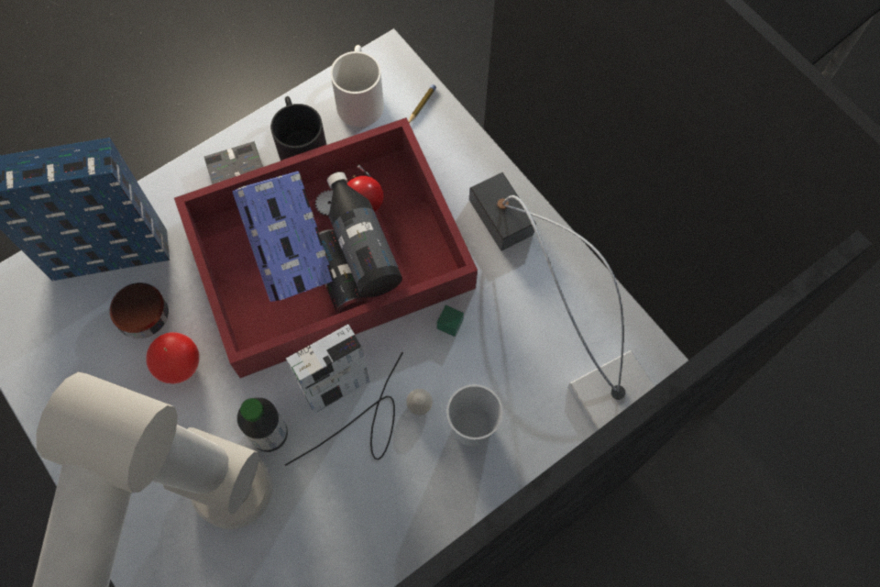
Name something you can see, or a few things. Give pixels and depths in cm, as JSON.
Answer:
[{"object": "mug", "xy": [297, 129], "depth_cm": 157.3}, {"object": "cup", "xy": [474, 414], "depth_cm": 138.5}]

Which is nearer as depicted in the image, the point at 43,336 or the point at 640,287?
the point at 43,336

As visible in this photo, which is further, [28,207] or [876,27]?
[876,27]

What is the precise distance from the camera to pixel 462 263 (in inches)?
56.20

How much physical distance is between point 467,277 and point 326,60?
1309 mm

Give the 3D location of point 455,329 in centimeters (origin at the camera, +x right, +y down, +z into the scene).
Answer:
(2.4, 5.6, 140.7)

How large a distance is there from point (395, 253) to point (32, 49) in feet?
5.250

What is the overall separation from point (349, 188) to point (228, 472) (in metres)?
0.494

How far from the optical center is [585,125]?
5.947 ft

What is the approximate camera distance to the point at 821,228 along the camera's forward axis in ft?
4.513

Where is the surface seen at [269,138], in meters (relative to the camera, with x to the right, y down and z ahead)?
(-0.296, -0.271, 1.575)

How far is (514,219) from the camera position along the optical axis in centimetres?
146.5

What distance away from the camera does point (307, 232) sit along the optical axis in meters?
1.395

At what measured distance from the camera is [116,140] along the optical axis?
2.406 metres

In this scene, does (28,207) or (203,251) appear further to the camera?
(203,251)

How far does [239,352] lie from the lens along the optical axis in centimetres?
134.7

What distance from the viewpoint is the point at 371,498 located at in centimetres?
134.0

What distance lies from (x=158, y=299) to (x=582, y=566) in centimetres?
112.1
